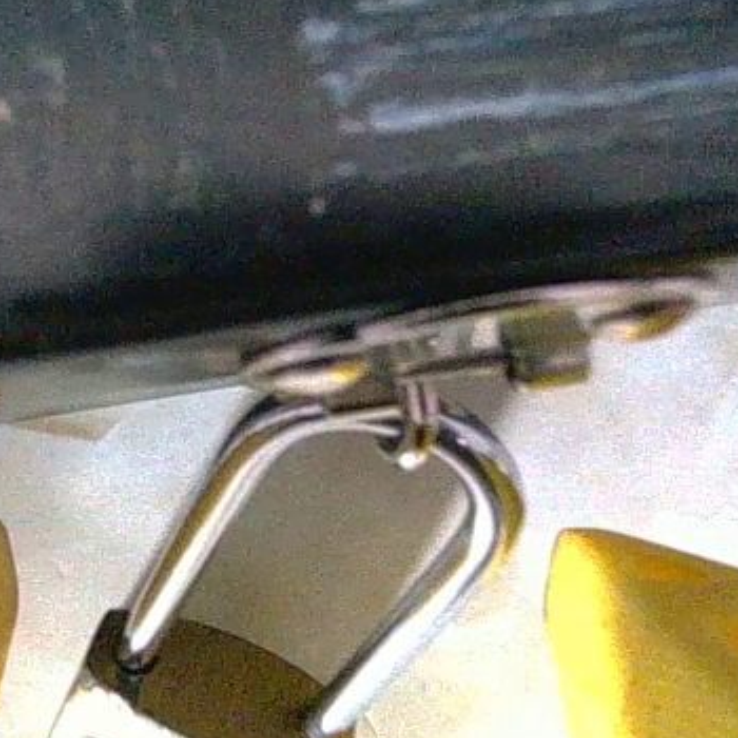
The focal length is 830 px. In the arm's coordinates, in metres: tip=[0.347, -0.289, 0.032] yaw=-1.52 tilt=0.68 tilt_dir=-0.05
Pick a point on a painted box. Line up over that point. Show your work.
Painted box: pixel (247, 68)
Where the gripper would land: (270, 548)
Offset right in the image ≈ -0.007 m
Offset up in the image ≈ 0.028 m
Image right, in the arm's axes = (cos(yaw), sin(yaw)) = (cos(-1.52), sin(-1.52)) = (0.051, -0.999)
Image up, in the arm's axes = (-sin(yaw), cos(yaw)) = (0.999, 0.051)
Move = offset right * image right + offset up * image up = -0.007 * (0.051, -0.999) + 0.028 * (0.999, 0.051) = (0.028, 0.008) m
Goal = tip + move = (0.347, -0.289) + (0.028, 0.008) = (0.375, -0.281) m
Length of the move = sqrt(0.028^2 + 0.008^2) = 0.029 m
Lined up already (within 0.02 m)? 0.029 >= 0.02, so no
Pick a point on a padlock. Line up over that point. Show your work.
Padlock: pixel (216, 701)
Where the gripper would land: (270, 548)
Offset right in the image ≈ -0.007 m
Offset up in the image ≈ -0.017 m
Image right, in the arm's axes = (cos(yaw), sin(yaw)) = (cos(-1.52), sin(-1.52)) = (0.051, -0.999)
Image up, in the arm's axes = (-sin(yaw), cos(yaw)) = (0.999, 0.051)
Move = offset right * image right + offset up * image up = -0.007 * (0.051, -0.999) + (-0.017) * (0.999, 0.051) = (-0.017, 0.006) m
Goal = tip + move = (0.347, -0.289) + (-0.017, 0.006) = (0.330, -0.283) m
Length of the move = sqrt((-0.017)^2 + 0.006^2) = 0.018 m
Lined up already (within 0.02 m)? 0.018 < 0.02, so yes
